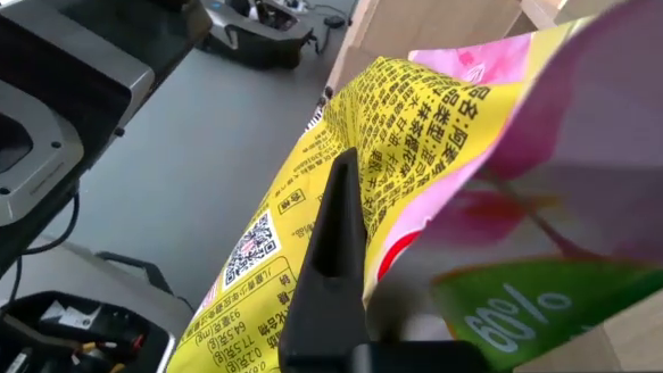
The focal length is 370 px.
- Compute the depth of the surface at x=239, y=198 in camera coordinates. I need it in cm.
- 142.4 cm.
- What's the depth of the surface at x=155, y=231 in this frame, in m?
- 1.212 m.
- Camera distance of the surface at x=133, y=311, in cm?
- 86.1 cm.
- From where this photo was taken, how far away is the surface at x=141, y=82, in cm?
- 42.3 cm.
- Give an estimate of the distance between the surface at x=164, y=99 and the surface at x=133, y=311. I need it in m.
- 1.057 m.
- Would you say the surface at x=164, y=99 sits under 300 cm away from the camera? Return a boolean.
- True
